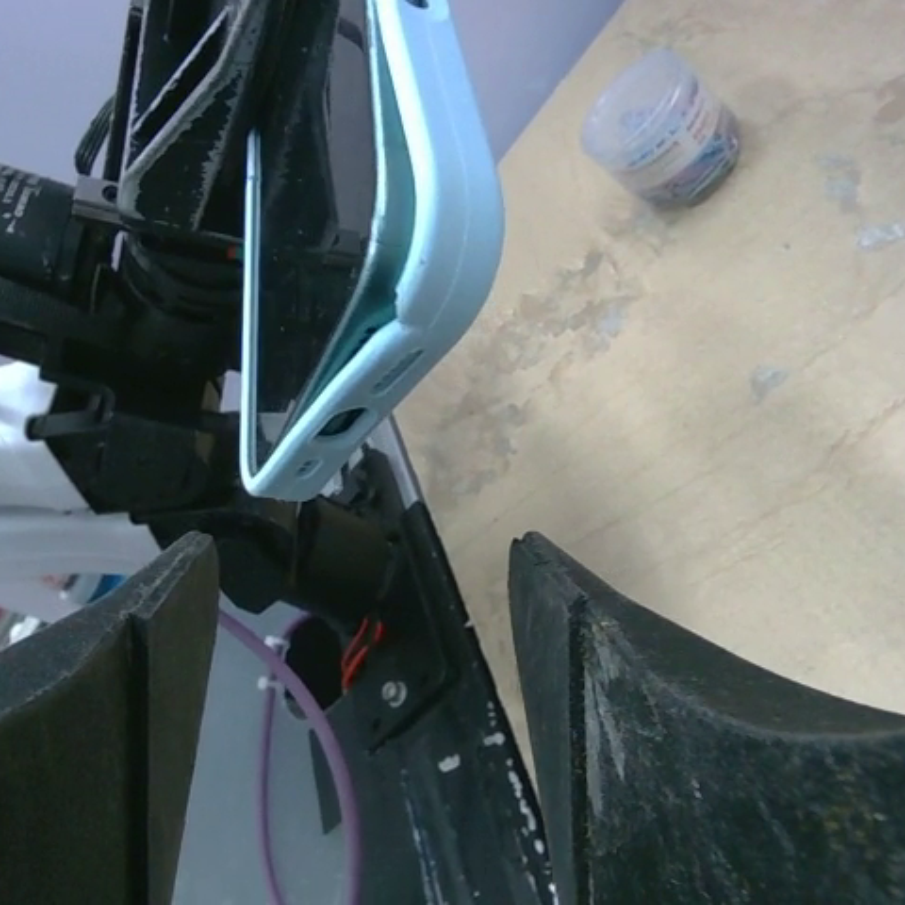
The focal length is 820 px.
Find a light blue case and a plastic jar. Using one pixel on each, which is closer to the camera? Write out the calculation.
Light blue case: pixel (453, 187), depth ~ 9.2 cm
Plastic jar: pixel (658, 127), depth ~ 37.9 cm
Compare the depths: 9.2 < 37.9
Closer to the camera: light blue case
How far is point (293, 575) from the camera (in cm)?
42.5
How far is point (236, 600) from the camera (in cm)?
42.5
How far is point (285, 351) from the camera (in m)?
0.14
